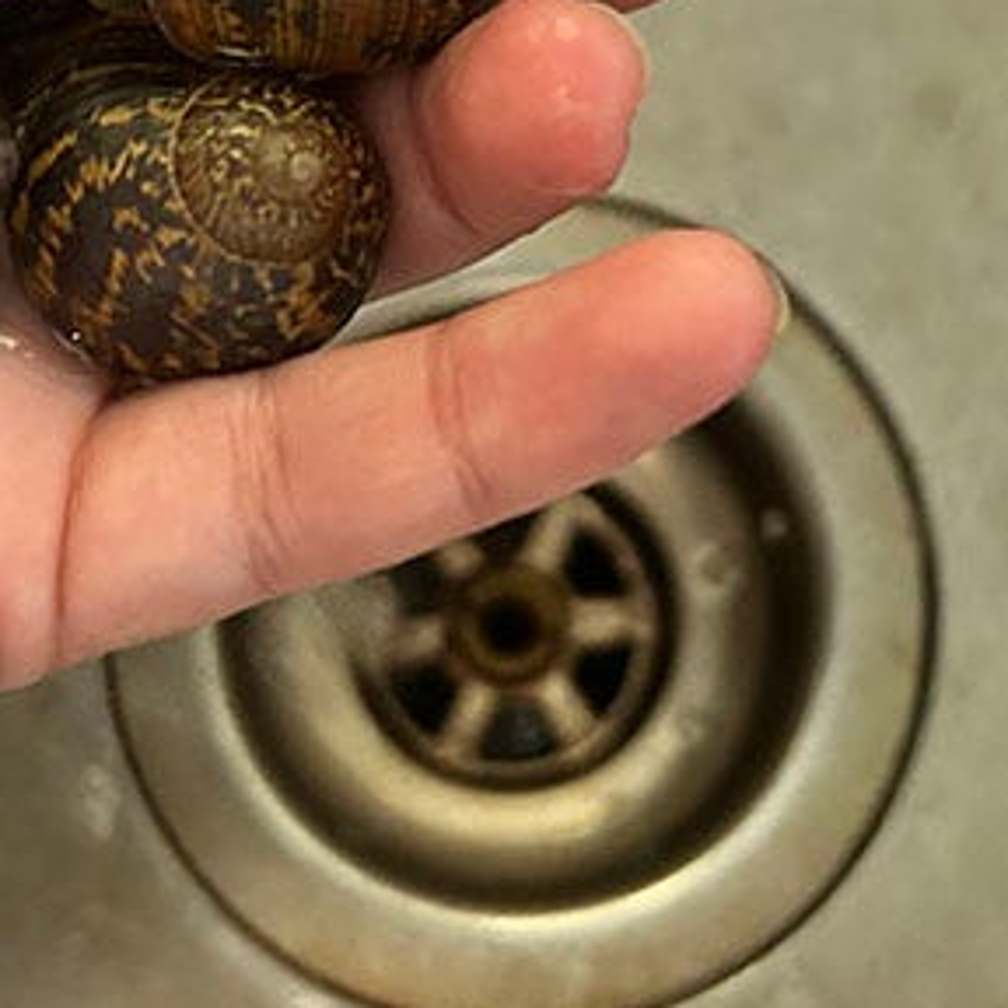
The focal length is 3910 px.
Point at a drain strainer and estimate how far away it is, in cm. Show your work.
Pixel: (565, 715)
Edges: (222, 897), (915, 526)
Apparent size = sqrt((915 - 222)**2 + (897 - 526)**2) = 786 px
Actual size ~ 7.1 cm
Distance = focal length * actual size / apparent size = 3910 * 7.1 / 786 = 35.3 cm
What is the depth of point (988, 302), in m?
0.37
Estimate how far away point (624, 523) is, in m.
0.36
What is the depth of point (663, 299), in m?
0.30
